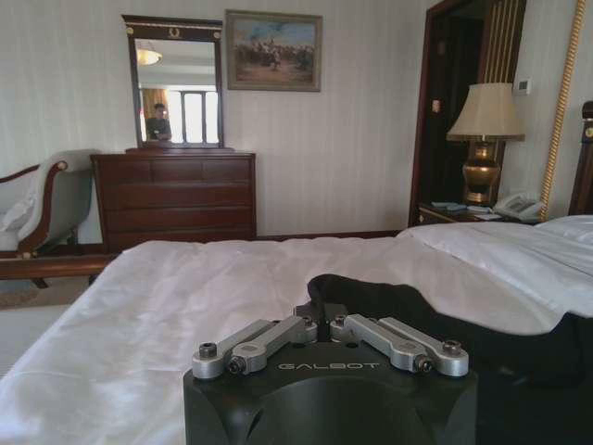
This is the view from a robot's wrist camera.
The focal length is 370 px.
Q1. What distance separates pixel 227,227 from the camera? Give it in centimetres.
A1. That's 286 cm.

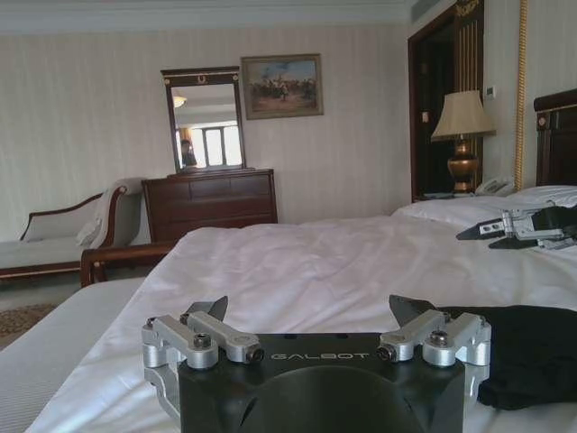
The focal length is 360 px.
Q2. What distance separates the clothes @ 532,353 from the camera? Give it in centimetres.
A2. That's 53 cm.

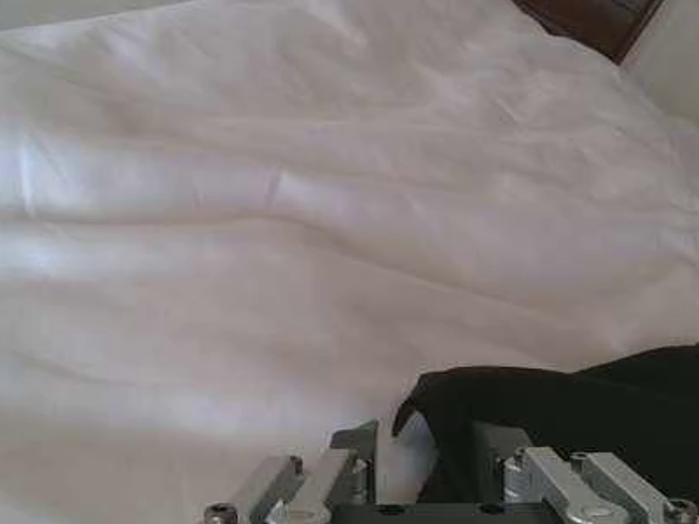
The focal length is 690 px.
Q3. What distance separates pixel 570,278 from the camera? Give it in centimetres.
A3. That's 45 cm.

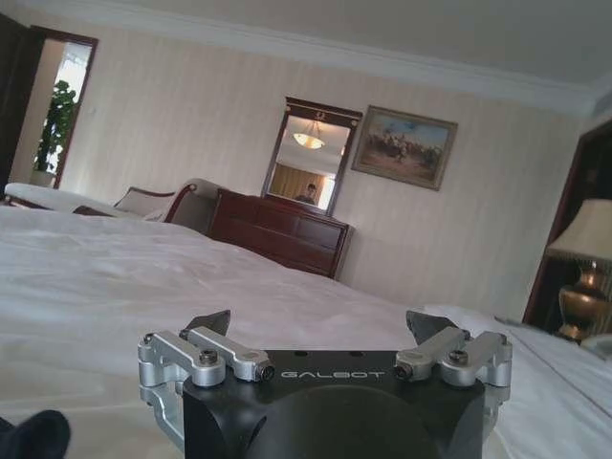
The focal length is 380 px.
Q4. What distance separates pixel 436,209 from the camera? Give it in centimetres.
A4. That's 329 cm.

